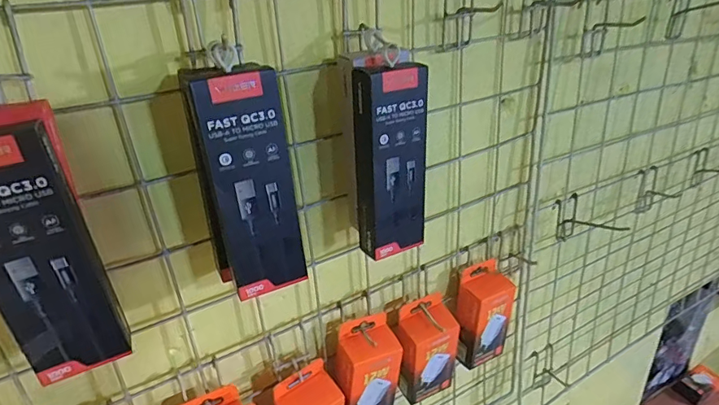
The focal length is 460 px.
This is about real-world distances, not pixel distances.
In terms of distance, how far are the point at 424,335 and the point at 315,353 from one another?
0.373 ft

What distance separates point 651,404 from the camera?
1055 mm

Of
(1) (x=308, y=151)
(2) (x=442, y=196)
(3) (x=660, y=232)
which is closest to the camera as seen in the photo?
(1) (x=308, y=151)

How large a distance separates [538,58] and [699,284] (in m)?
0.762

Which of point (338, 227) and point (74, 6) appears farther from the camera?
point (338, 227)

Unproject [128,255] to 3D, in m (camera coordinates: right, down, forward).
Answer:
(-0.172, 0.040, 0.340)

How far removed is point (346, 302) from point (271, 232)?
18.9 centimetres

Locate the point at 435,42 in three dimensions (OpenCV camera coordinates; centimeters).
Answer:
(6.8, -14.3, 40.9)

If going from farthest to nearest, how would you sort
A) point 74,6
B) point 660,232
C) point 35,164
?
point 660,232, point 74,6, point 35,164

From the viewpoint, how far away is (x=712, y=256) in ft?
3.093

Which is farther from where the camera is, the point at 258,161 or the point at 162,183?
the point at 162,183

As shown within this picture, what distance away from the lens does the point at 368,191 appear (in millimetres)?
360

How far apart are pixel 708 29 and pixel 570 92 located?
25.2 centimetres

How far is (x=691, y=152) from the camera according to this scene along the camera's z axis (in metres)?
0.709

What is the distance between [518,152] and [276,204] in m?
0.330

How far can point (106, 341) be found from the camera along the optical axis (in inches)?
11.08

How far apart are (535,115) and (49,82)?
45.0 centimetres

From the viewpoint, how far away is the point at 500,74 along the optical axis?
46.4 centimetres

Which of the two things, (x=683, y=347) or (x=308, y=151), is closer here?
(x=308, y=151)

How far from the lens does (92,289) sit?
26.8cm

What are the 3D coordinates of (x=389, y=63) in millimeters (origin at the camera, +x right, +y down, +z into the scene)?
(21, -100, 331)

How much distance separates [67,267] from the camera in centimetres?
25.6

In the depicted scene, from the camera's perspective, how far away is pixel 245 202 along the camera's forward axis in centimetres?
29.5
